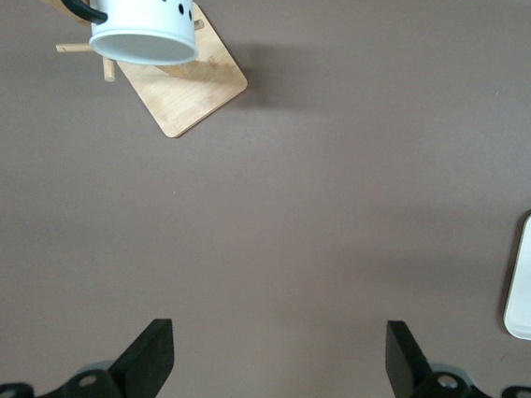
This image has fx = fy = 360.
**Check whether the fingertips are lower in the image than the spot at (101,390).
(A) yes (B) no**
B

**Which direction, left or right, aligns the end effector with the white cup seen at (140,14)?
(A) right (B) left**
B

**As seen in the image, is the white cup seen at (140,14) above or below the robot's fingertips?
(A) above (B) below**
A

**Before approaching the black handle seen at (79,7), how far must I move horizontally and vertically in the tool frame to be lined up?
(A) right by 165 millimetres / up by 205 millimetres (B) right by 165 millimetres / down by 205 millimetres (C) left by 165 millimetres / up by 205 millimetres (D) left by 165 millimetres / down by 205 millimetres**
C

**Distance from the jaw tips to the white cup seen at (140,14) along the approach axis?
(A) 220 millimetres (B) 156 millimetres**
B

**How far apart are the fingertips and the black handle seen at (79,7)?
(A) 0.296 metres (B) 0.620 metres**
A

